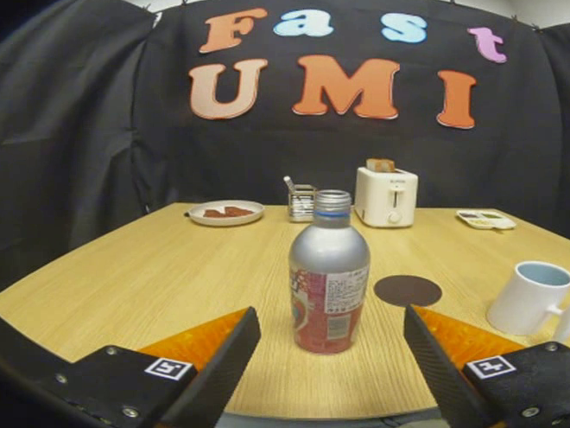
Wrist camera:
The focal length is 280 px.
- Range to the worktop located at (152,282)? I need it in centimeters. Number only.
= 35.7
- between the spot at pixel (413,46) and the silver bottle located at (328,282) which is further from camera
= spot at pixel (413,46)
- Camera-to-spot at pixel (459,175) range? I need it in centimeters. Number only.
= 75.8
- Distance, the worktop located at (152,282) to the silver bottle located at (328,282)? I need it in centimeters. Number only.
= 27.5
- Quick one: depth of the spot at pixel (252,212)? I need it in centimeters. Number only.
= 73.6
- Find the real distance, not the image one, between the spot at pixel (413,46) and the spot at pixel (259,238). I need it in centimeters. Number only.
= 80.7
